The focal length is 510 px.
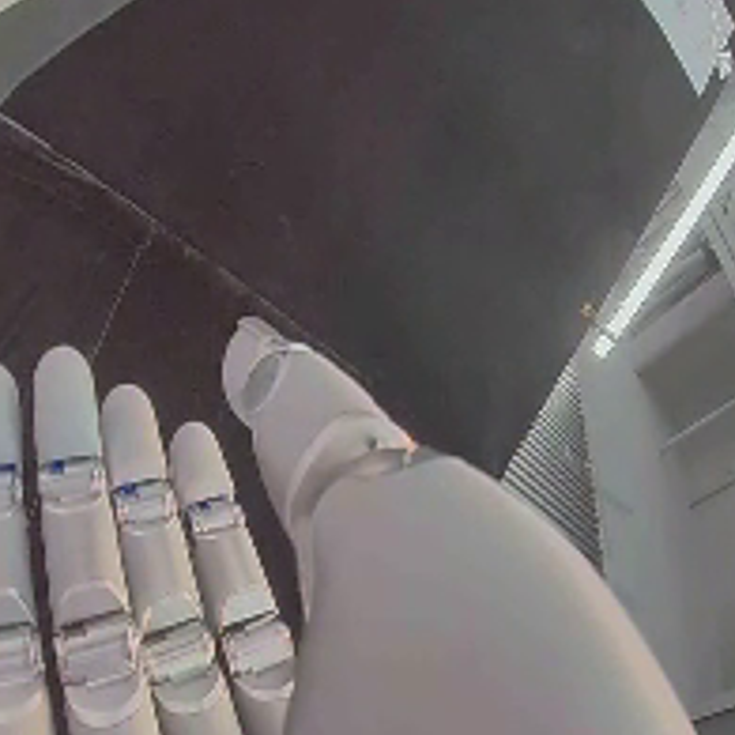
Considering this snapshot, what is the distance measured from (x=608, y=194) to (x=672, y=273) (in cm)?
198.5

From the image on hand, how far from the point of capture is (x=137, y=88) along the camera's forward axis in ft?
2.728

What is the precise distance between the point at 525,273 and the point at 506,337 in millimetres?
125

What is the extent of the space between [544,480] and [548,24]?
1.081 meters

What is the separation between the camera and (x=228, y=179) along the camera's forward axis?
36.04 inches

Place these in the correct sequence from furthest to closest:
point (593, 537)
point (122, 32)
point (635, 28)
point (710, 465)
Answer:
1. point (710, 465)
2. point (593, 537)
3. point (635, 28)
4. point (122, 32)

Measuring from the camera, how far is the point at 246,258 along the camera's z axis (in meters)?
0.960

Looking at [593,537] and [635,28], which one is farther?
[593,537]

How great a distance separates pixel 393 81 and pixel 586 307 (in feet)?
2.034

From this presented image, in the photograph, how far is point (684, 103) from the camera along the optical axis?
1.070 m

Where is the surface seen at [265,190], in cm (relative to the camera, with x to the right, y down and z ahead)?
(-18.7, -26.9, 93.8)

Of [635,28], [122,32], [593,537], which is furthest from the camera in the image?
[593,537]

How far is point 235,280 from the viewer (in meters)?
0.966

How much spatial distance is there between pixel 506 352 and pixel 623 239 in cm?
37.7

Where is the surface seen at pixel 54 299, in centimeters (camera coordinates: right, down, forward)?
(-51.8, -11.3, 76.7)

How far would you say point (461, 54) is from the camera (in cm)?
95.2

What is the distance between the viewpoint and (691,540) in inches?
92.66

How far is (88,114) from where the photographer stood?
0.819 m

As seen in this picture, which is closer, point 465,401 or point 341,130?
point 341,130

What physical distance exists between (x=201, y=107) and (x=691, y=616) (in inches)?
102.77

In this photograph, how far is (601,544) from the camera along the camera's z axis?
167.8 centimetres

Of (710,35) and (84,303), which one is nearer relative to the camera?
(84,303)

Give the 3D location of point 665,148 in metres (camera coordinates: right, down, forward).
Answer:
(0.707, -0.456, 1.102)
